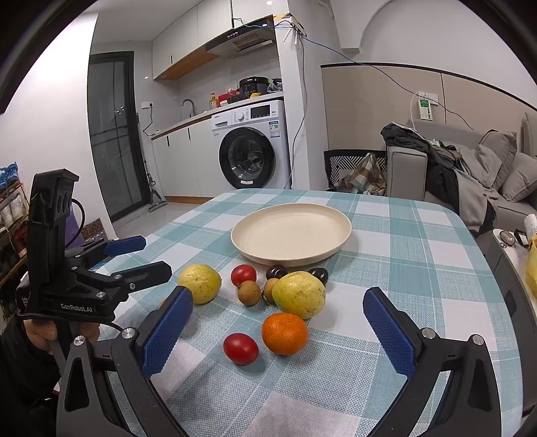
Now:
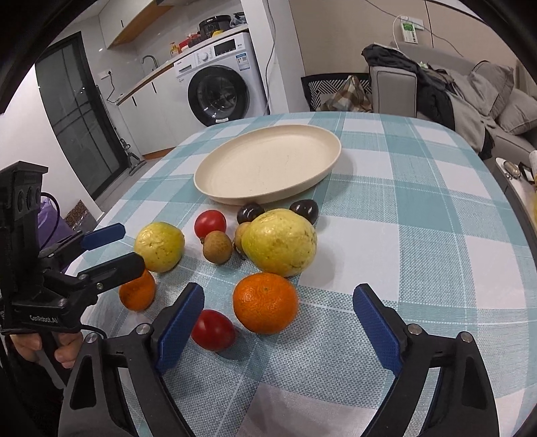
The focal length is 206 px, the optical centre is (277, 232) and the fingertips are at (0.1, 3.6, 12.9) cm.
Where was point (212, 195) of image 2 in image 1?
[246, 252]
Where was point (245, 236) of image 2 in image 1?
[276, 287]
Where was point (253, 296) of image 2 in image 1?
[279, 325]
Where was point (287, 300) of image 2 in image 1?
[302, 331]
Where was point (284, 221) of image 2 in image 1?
[305, 279]
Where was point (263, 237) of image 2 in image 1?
[290, 288]
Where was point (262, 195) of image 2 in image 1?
[287, 260]
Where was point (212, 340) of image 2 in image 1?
[241, 355]
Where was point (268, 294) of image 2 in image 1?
[290, 325]
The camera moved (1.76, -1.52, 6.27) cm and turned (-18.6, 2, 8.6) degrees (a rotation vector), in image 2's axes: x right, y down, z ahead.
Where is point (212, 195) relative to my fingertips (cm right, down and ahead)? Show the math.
Match in image 1: (246, 252)
Lens distortion: too large to triangulate
Depth: about 21.1 cm
Right of the camera: about -7.0 cm
Down from the camera: about -4.0 cm
Offset = (right, down, depth) - fingertips = (-7.0, -4.0, 21.1) - (0.1, 3.6, 12.9) = (-7.1, -7.6, 8.2) cm
If I closed now, would that point be between the fingertips? no
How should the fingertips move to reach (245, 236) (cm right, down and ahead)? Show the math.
Match in image 1: (276, 287)
Lens distortion: small
Without the rotation = (276, 287) rotated by (18.6, -2, -8.6) degrees = (272, 219)
Disparity in x = 272 - 245 = 27 px
Pixels from centre = 272 - 277 = -5 px
Depth = (focal length * move right - pixels from centre * move ahead) / disparity = (206 * 1.76 - (-5) * 6.27) / 27 = (362.56 - (-31.35)) / 27 = 393.91 / 27 = 14.6 cm
Right of the camera = (x - centre x) * depth / focal length = (245 - 277) * 14.6 / 206 = -2.3 cm
Down from the camera = (y - centre y) * depth / focal length = (236 - 232) * 14.6 / 206 = 0.3 cm
Offset = (right, down, depth) - fingertips = (-2.3, 0.3, 14.6) - (0.1, 3.6, 12.9) = (-2.4, -3.3, 1.7) cm
If I closed now, would that point be between the fingertips? no
